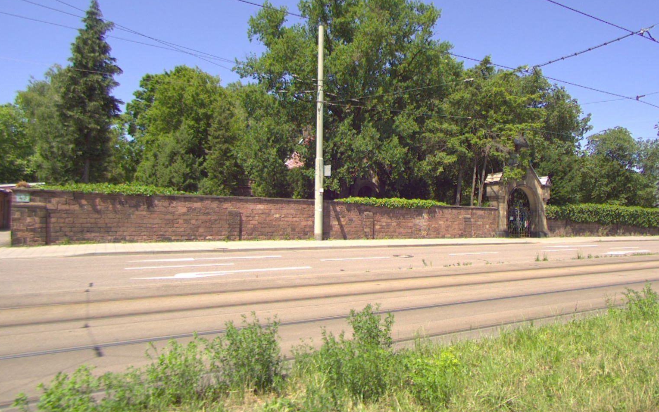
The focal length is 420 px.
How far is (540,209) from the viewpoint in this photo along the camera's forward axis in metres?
29.7

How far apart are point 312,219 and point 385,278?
11430mm

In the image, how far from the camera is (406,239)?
20.7 metres

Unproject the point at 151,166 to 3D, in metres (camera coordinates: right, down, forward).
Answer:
(-13.21, -2.85, 32.23)

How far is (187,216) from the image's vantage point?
62.0 feet

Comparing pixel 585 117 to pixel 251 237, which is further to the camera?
pixel 585 117

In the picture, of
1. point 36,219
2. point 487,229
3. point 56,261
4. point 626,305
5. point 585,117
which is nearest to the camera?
point 626,305

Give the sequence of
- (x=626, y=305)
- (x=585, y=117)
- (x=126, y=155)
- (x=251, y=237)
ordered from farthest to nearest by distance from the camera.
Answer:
(x=126, y=155)
(x=585, y=117)
(x=251, y=237)
(x=626, y=305)

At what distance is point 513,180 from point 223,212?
64.2 feet

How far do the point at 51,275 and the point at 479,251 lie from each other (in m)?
14.6

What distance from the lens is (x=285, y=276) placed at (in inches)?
405

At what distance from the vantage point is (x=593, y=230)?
32.9 m

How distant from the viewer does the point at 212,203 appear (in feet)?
63.7

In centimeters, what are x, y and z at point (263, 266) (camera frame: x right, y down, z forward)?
(-187, 168, 1225)

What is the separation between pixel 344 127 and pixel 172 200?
13.1 metres

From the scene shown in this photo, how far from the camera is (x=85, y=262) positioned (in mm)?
12324

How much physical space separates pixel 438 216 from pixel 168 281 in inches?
752

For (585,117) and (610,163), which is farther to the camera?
(610,163)

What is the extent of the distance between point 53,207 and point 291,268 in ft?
35.0

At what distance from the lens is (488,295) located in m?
8.11

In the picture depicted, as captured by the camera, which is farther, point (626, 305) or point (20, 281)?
point (20, 281)

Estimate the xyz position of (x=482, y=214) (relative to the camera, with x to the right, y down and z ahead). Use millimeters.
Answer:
(9895, 532, 27091)

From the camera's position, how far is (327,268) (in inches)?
477
